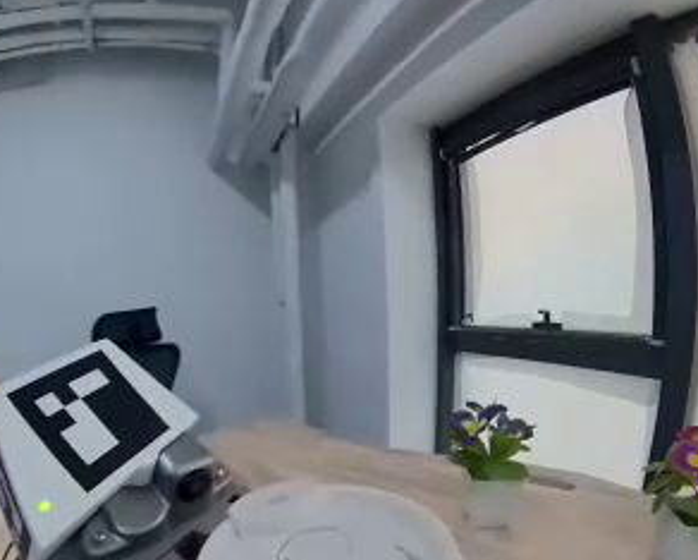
Between the point at [252, 221] and the point at [362, 99], the one more in the foreground is the point at [362, 99].
The point at [541, 345] has a depth from the camera of 1.13 m.
Between the point at [539, 348] and the point at [498, 300], the one closer to the camera is the point at [539, 348].
The distance between the lens and the point at [297, 84] is 1.53 m.
The camera sees the point at [29, 190] at a depth of 1.72 m.
The distance from the point at [539, 348] to the point at [498, 300] is 0.27 m.
